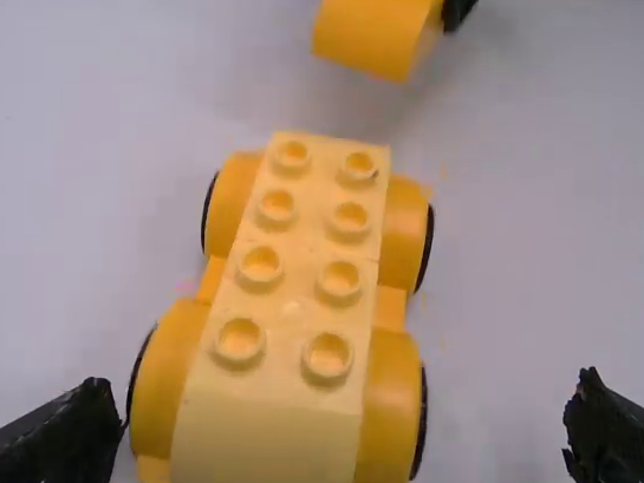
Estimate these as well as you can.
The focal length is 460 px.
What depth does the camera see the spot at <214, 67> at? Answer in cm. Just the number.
20.2

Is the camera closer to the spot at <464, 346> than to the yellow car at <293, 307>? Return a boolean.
False

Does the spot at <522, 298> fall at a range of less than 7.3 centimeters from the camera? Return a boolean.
False

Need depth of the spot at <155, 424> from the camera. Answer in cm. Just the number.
8.9

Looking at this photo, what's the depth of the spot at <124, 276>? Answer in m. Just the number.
0.139

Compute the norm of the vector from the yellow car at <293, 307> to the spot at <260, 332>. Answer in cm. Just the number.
1.0

